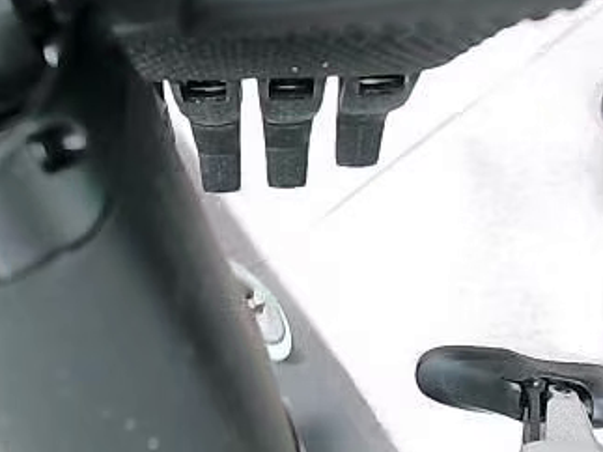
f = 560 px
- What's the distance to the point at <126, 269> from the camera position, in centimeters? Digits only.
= 5.4
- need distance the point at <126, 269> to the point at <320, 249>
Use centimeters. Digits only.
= 61.3
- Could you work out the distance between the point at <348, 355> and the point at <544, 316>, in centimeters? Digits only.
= 20.8
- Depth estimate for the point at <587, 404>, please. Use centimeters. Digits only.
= 53.7
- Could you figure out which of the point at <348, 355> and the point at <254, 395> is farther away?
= point at <348, 355>
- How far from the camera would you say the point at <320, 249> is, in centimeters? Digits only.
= 66.6
